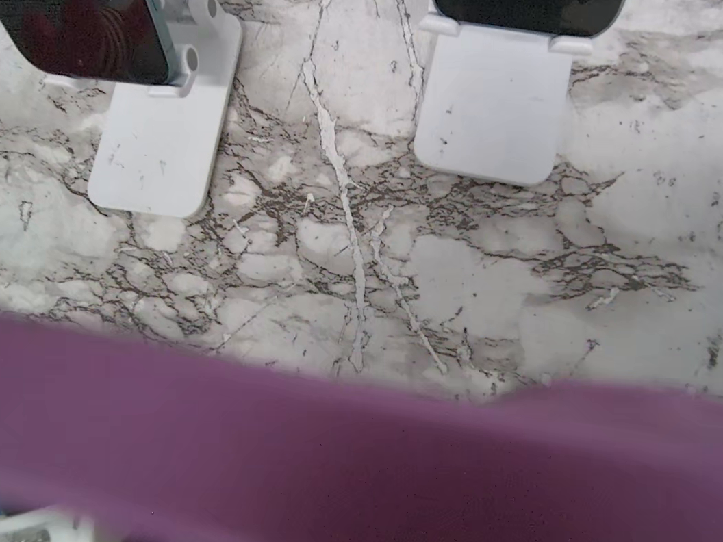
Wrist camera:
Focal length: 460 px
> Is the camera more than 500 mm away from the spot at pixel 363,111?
no
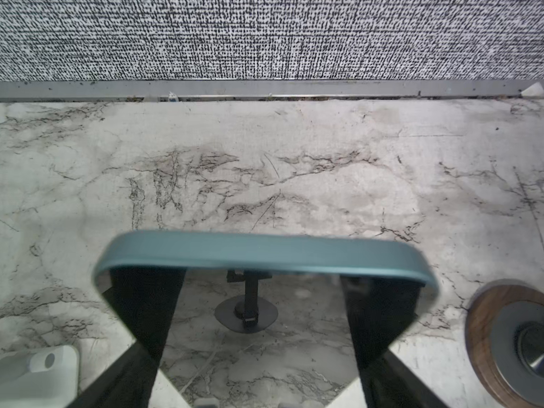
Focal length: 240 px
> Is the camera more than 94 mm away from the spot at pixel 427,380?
yes
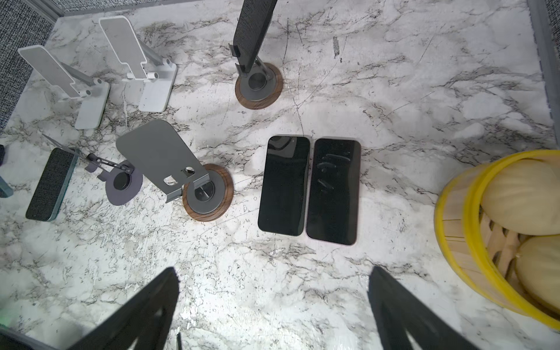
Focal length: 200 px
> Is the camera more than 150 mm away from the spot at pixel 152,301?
no
